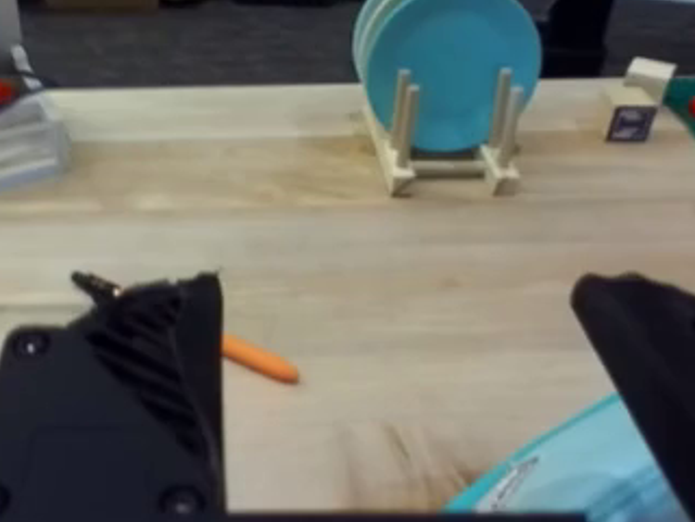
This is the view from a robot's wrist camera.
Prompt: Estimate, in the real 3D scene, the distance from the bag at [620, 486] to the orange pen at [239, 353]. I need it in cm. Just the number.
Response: 19.9

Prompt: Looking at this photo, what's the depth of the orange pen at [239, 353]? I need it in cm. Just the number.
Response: 39.9

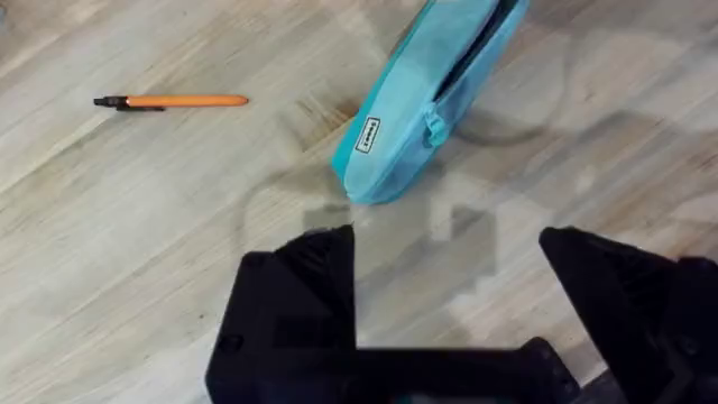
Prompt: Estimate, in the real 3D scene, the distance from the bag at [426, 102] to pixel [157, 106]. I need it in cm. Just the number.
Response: 26.1

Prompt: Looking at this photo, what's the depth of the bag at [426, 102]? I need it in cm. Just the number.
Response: 31.0

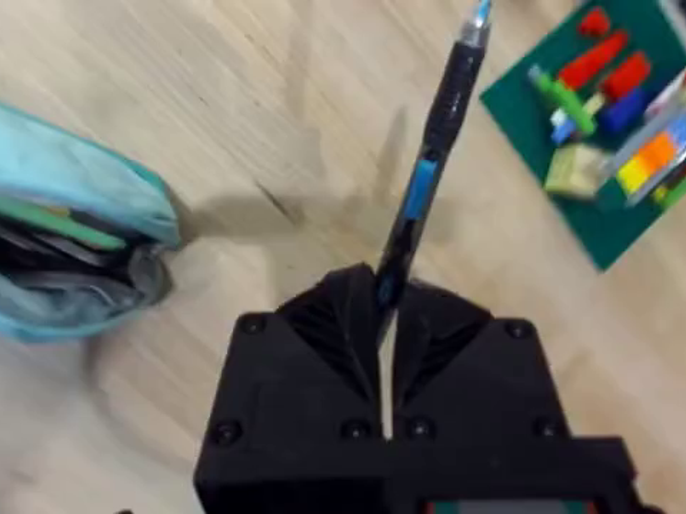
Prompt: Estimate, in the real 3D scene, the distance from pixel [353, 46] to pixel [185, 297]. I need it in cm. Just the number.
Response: 18.8

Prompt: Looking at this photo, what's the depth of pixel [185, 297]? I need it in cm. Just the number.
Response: 32.2

